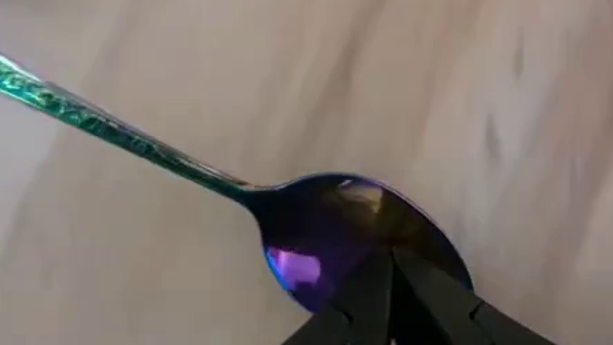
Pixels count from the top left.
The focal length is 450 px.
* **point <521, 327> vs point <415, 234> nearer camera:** Point <521, 327>.
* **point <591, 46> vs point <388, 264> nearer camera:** Point <388, 264>.
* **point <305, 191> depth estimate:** 0.113 meters.
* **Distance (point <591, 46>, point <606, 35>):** 0.005 meters.
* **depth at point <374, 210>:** 0.110 meters.
